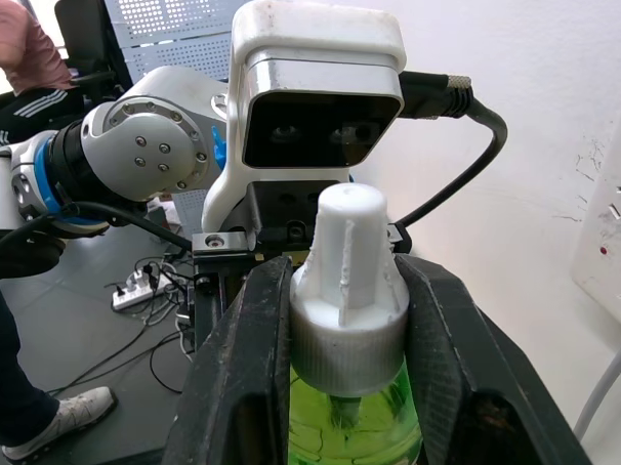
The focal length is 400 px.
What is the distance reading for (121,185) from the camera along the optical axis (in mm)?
215

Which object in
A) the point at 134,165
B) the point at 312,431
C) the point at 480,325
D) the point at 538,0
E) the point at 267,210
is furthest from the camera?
the point at 538,0

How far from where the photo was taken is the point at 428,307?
76 mm

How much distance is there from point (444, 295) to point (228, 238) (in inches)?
3.28

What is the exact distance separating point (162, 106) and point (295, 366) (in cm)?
15.5

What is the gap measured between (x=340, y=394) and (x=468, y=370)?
34 mm

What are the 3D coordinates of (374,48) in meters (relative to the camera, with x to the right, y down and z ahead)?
(0.017, -0.050, 0.108)

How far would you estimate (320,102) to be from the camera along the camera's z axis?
0.108 metres

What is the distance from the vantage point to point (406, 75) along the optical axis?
0.417ft

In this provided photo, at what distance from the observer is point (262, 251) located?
13.4 centimetres

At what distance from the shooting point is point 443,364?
2.61 inches

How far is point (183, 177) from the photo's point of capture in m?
0.213

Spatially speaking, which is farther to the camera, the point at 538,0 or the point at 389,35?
the point at 538,0

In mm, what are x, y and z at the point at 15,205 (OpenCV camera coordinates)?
(-174, -16, 232)

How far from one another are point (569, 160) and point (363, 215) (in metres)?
0.261

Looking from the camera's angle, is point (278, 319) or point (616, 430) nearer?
point (278, 319)

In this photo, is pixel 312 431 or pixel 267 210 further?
pixel 267 210

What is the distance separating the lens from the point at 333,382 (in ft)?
0.277

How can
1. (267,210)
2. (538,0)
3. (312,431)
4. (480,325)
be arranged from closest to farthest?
(480,325), (312,431), (267,210), (538,0)

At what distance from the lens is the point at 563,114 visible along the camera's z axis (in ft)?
0.864

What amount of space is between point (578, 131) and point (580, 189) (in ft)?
0.128

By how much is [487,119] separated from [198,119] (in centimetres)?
13.3

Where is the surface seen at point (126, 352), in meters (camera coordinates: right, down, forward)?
(-0.589, 0.385, 1.279)
